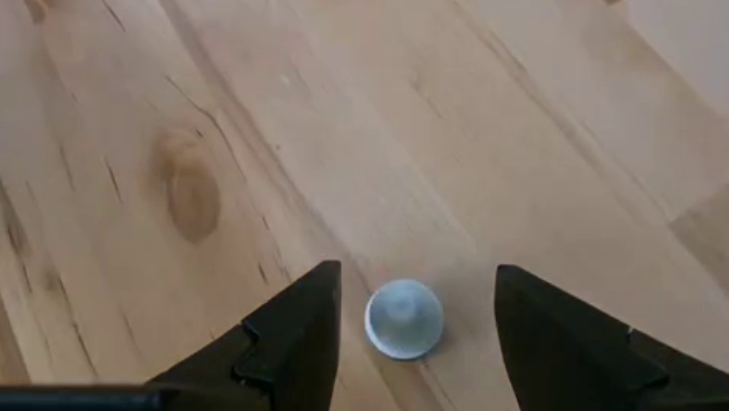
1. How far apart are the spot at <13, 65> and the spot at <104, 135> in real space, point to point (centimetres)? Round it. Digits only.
5
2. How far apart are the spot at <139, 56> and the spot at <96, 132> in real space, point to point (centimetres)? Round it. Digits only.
3
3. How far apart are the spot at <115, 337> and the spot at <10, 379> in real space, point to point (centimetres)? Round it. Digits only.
3
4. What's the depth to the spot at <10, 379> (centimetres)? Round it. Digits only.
15
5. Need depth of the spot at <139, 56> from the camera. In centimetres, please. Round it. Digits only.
18
